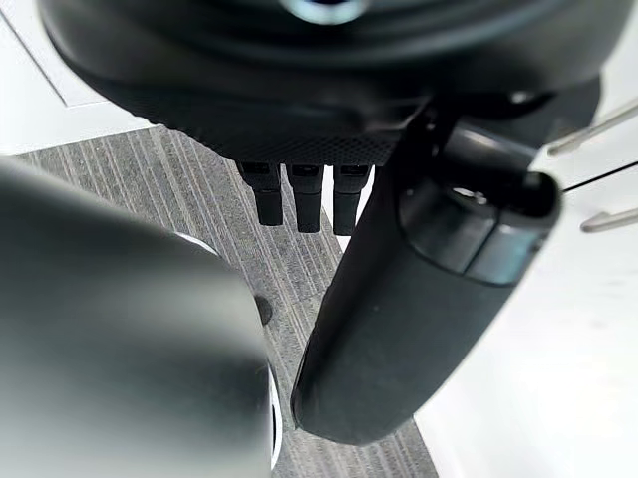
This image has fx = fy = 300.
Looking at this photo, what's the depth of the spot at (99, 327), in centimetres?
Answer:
5.3 cm, roughly.
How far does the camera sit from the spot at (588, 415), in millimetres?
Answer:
About 274 mm from the camera.
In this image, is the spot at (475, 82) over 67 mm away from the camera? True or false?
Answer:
false
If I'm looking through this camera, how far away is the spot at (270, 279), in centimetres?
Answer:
59.6 cm, roughly.
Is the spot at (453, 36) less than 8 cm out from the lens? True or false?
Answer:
true
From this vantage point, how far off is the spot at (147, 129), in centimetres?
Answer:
I'd say 58.2 cm.
